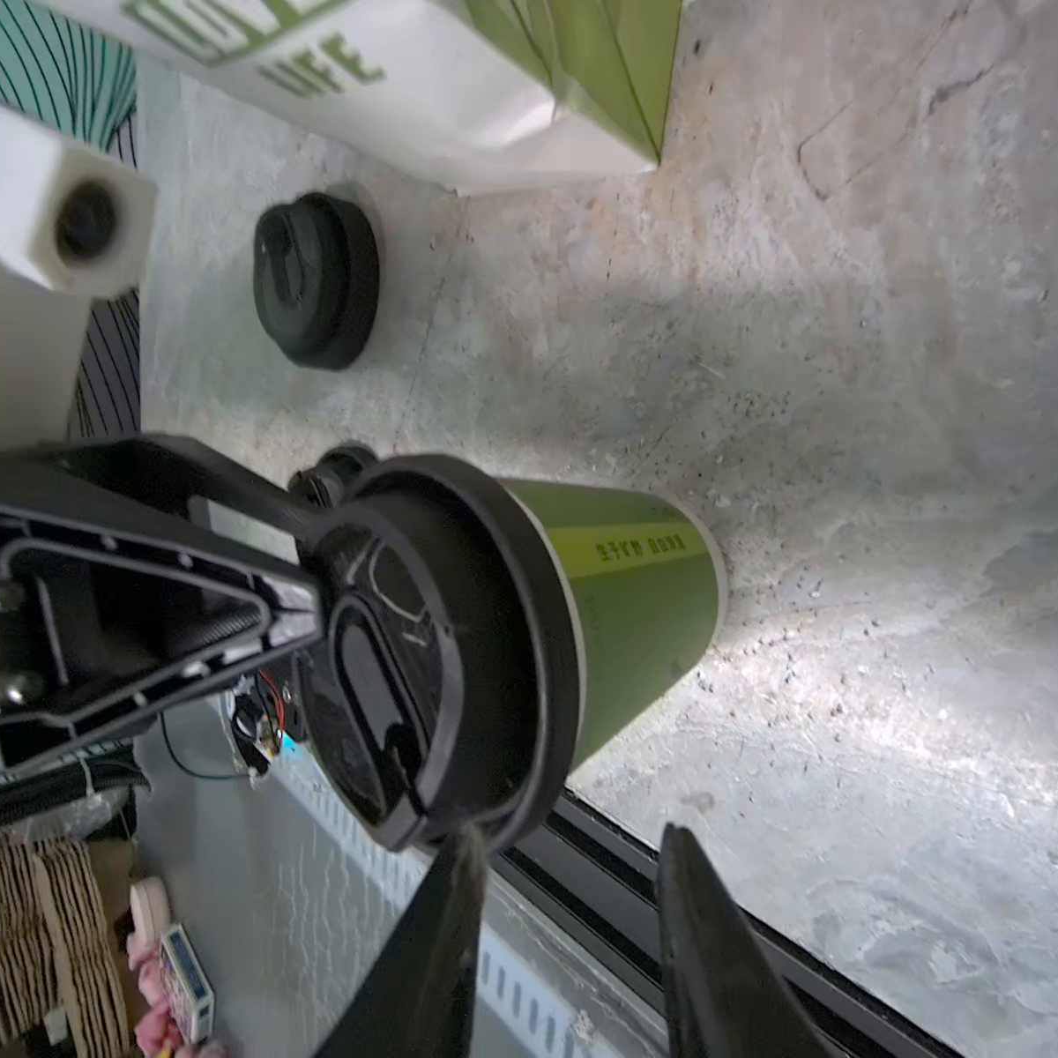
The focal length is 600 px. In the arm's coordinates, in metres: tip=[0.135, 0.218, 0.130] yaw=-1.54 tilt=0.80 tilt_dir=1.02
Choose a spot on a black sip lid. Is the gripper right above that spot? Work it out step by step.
Black sip lid: pixel (428, 642)
Where the gripper would land: (818, 671)
Error right in the picture ~ -0.032 m
Error up in the picture ~ 0.027 m
Picture right, in the arm's axes = (cos(yaw), sin(yaw)) = (cos(-1.54), sin(-1.54)) = (0.031, -1.000)
Picture up, in the arm's axes = (-sin(yaw), cos(yaw)) = (1.000, 0.031)
Move = error right * picture right + error up * picture up = -0.032 * (0.031, -1.000) + 0.027 * (1.000, 0.031) = (0.026, 0.033) m
Target = tip + move = (0.135, 0.218) + (0.026, 0.033) = (0.161, 0.251) m
Length of the move = sqrt(0.026**2 + 0.033**2) = 0.042 m
Lined up (within 0.02 m)? 0.042 >= 0.02, so no
